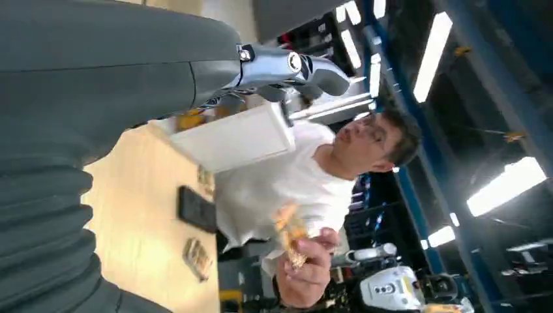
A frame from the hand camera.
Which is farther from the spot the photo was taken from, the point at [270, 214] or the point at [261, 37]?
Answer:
the point at [270, 214]
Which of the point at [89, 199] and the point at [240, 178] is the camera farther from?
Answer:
the point at [240, 178]
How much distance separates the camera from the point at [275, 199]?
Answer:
approx. 86.9 cm
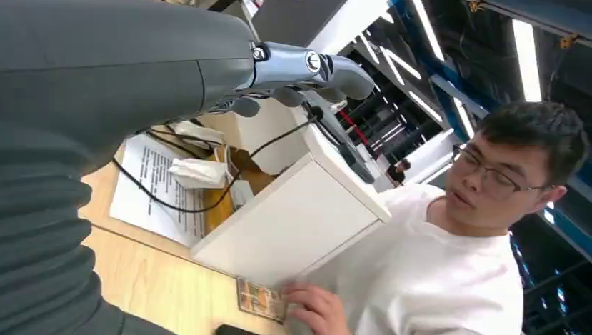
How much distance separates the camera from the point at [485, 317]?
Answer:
approx. 48.0 cm
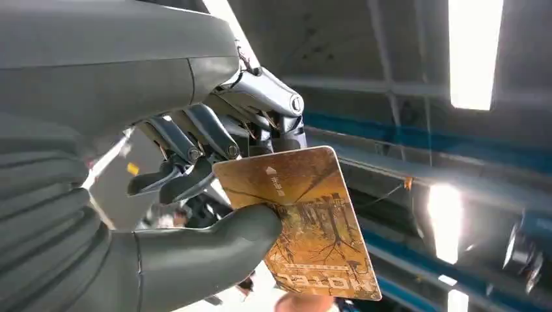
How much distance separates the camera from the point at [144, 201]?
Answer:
approx. 53.3 cm
